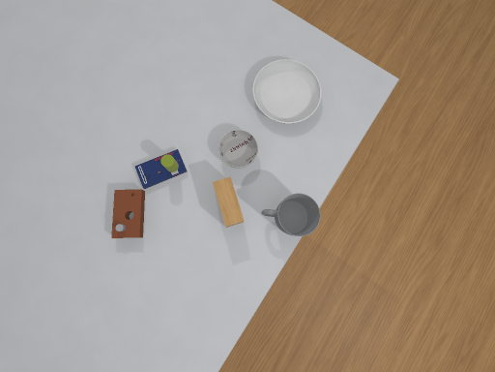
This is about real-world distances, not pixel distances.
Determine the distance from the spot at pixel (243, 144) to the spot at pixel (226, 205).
14.9 cm
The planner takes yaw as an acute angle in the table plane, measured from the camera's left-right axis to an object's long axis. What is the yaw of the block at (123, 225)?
89°
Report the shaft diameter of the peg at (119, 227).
1.4 cm
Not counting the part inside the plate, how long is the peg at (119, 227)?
1.1 cm
